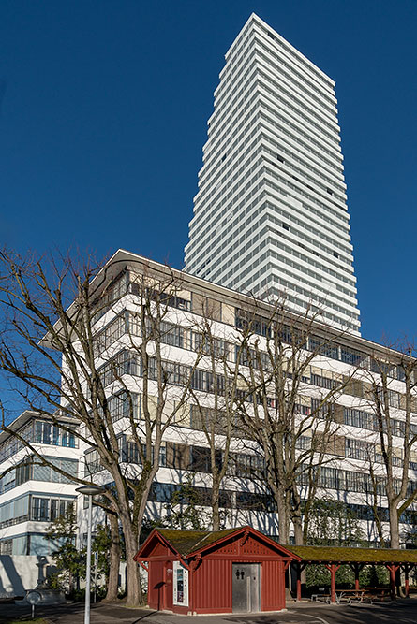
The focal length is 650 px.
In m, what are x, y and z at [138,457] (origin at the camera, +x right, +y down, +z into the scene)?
(-4.86, 10.05, 45.25)

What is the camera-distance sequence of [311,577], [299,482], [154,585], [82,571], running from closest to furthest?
[154,585]
[82,571]
[311,577]
[299,482]

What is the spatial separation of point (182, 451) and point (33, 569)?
12685 millimetres

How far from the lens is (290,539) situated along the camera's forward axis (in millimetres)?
52312

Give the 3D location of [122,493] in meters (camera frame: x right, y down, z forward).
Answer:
(-4.24, 8.94, 32.16)

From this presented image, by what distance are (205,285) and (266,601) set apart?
27.6 metres

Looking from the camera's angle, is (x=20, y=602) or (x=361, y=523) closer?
(x=20, y=602)

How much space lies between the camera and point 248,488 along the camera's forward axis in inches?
2003

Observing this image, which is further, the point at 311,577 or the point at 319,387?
the point at 319,387

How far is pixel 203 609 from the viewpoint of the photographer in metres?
28.4

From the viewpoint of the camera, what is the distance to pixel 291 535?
52188mm

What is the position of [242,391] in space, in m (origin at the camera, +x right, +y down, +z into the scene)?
(2.70, 6.37, 52.28)

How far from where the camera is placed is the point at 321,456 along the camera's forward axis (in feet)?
147

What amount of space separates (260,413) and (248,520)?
8.83 m

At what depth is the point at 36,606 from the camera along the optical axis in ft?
113

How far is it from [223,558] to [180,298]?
25521 mm

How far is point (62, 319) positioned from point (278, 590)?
666 inches

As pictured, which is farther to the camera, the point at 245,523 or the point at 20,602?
the point at 245,523

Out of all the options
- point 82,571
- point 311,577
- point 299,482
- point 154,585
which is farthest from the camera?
point 299,482

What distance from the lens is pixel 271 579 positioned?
30797 mm

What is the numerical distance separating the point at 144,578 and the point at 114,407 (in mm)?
12342

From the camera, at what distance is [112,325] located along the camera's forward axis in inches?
1960

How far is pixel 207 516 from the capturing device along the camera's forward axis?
45656 millimetres
